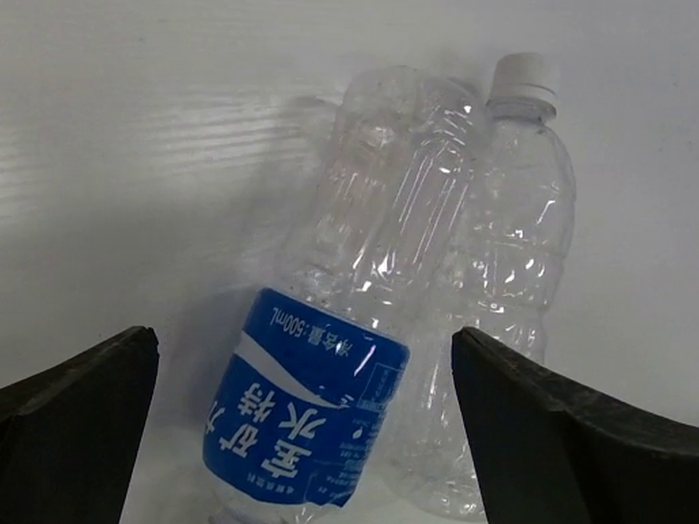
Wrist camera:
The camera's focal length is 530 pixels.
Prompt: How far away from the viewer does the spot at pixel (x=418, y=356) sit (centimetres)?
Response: Around 25.9 centimetres.

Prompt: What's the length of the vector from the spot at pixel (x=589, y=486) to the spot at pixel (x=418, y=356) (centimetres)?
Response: Around 18.4 centimetres.

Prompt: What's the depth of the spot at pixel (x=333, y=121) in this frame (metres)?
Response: Around 0.242 metres.

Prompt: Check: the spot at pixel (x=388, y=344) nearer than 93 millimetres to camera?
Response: Nope.

